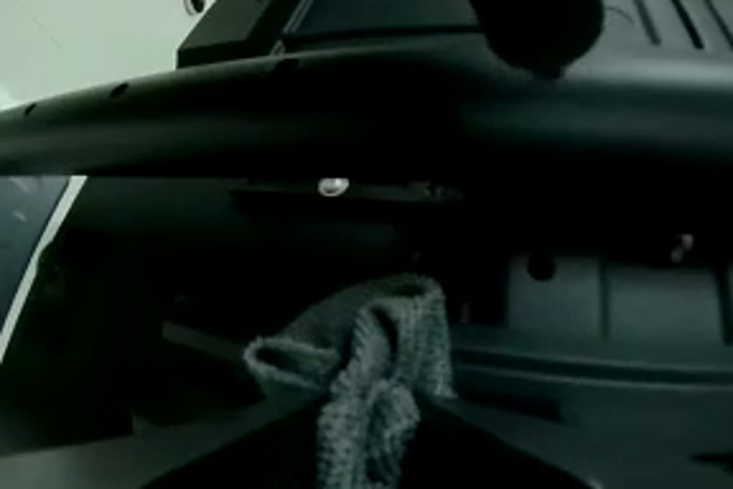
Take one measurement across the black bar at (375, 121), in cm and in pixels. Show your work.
True size: about 4.4 cm
Opposite edges: (374, 179), (378, 50)
Size in the image = sqrt((378 - 374)^2 + (179 - 50)^2) = 129 px
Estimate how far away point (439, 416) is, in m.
0.086
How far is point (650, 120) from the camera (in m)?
0.103
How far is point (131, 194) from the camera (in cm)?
25.1
